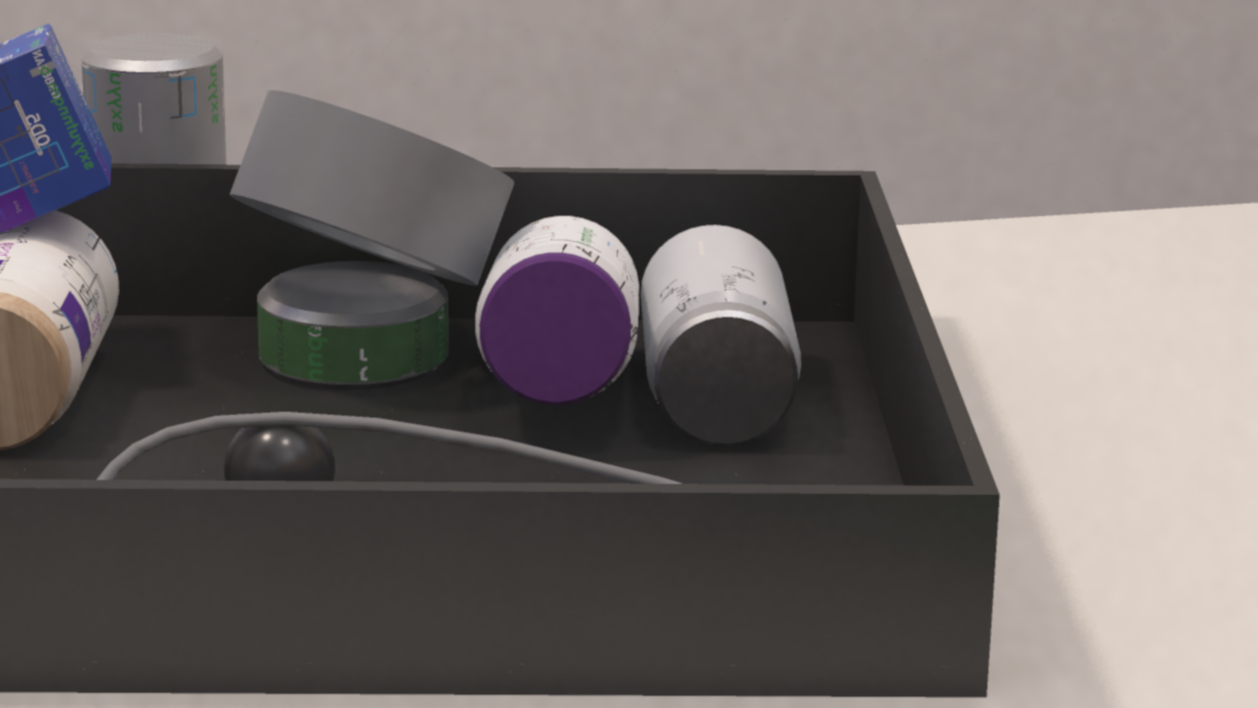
Input: Please report the distance between the lens and the jar at (x=718, y=335). Answer in m. Digits only.
Output: 1.15
Input: What depth would a depth sensor at the camera report for the can at (x=353, y=324) (m)? Digits only.
Output: 1.22
Input: In terms of depth, which comes first from the camera: point (x=226, y=670) or point (x=815, y=235)?
Output: point (x=226, y=670)
